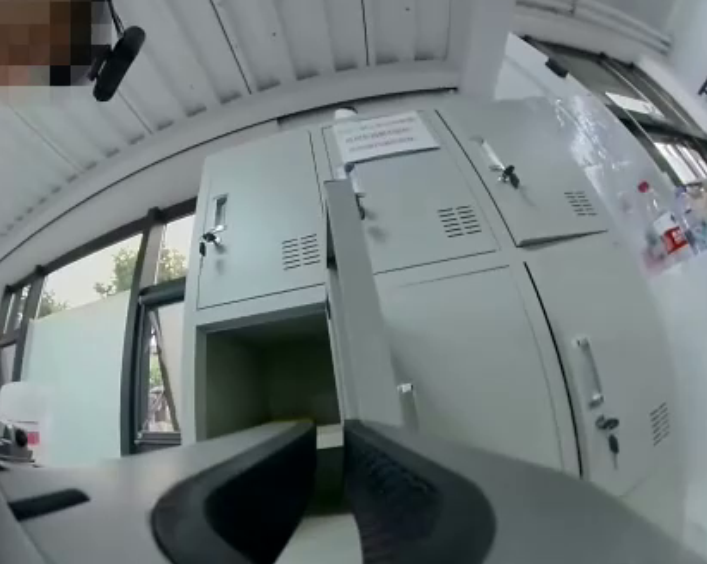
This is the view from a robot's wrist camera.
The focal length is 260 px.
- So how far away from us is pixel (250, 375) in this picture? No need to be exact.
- Around 56cm
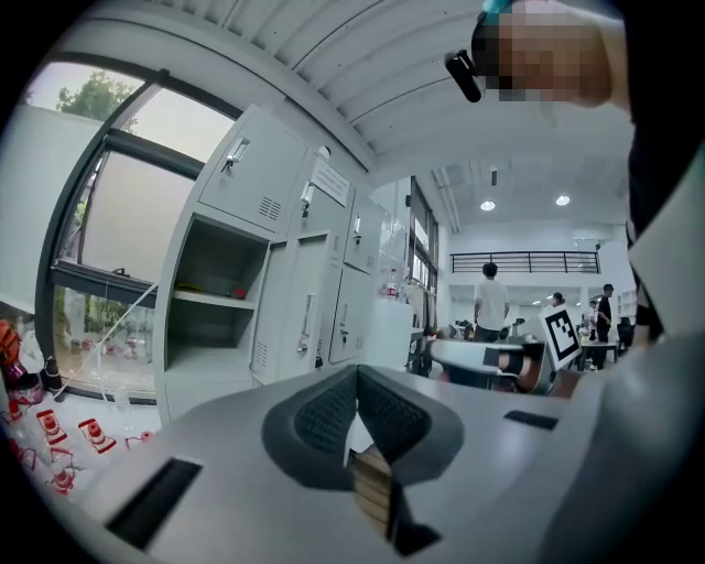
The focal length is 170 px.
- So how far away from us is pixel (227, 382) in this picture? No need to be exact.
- Around 38cm
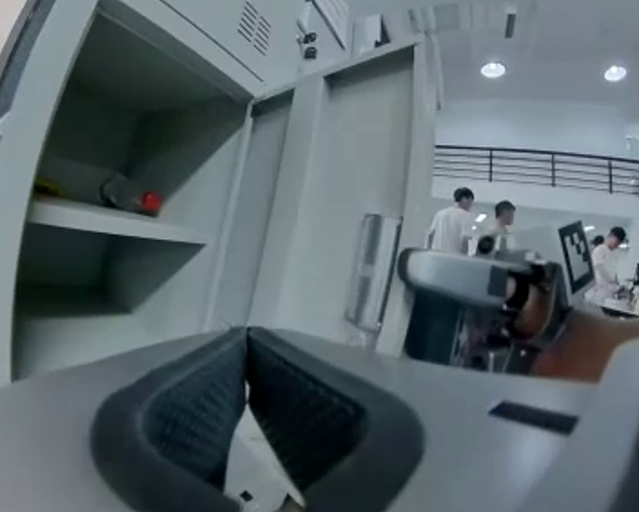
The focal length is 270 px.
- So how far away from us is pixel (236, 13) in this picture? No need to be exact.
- Around 26cm
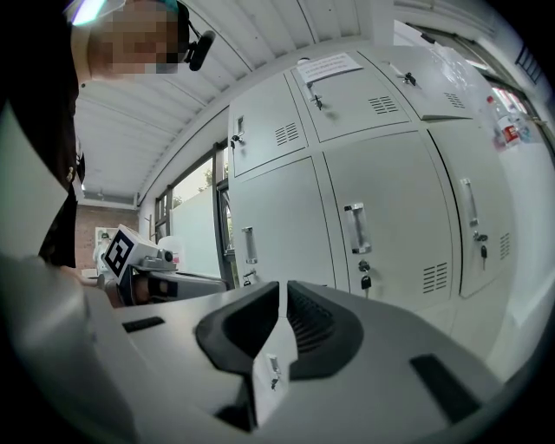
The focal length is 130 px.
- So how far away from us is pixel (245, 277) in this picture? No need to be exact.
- Around 37cm
